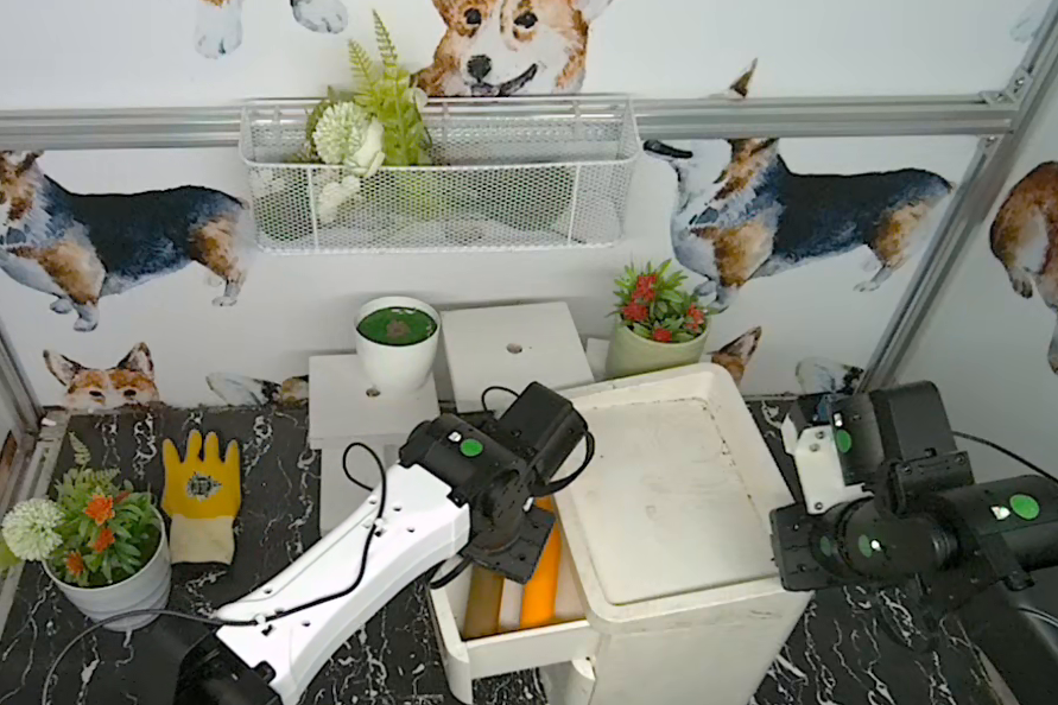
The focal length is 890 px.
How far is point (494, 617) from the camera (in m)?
0.820
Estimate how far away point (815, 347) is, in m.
1.221
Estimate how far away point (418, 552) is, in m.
0.583
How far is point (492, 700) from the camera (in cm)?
95.7
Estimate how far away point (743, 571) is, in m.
0.780
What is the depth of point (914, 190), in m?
1.045
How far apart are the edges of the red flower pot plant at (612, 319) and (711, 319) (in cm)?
10.7
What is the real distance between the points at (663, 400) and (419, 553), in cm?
43.1
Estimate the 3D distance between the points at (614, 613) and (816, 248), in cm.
63.1
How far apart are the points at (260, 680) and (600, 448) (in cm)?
47.4
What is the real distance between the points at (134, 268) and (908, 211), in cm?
94.3
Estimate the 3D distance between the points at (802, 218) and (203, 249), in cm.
72.3
